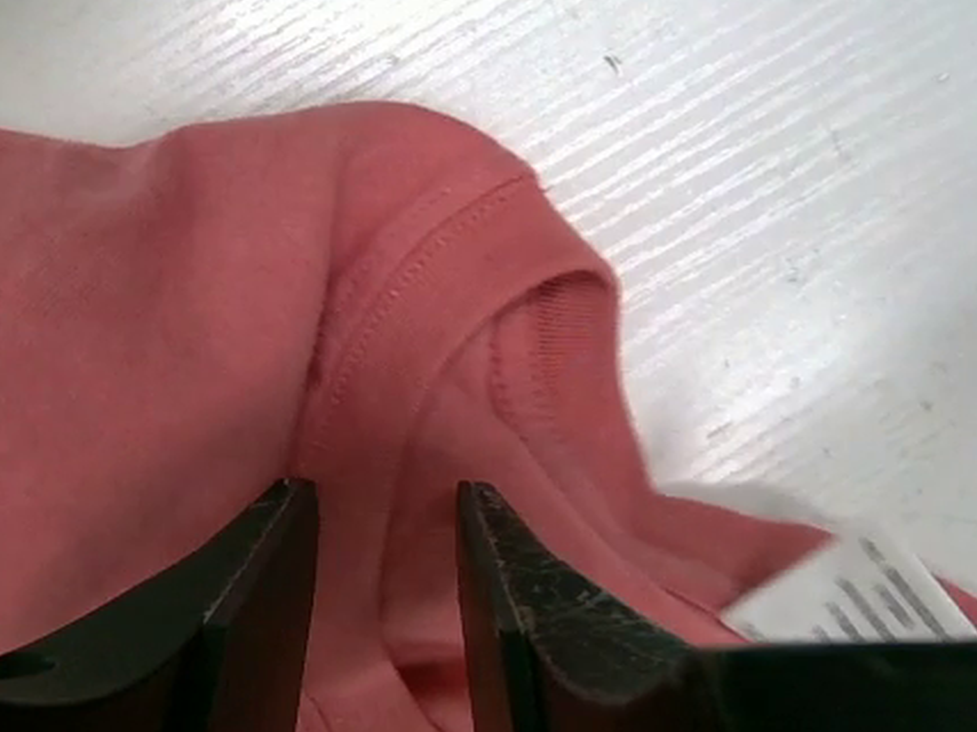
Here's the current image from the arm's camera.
Determine whether the gripper is lined up with the t-shirt at (24, 364) to a tolerance of 30 millimeters. (yes/no) no
What's the forward offset of the t-shirt at (24, 364) from the fingertips along the tool axis? Roughly is fine. 9 millimeters
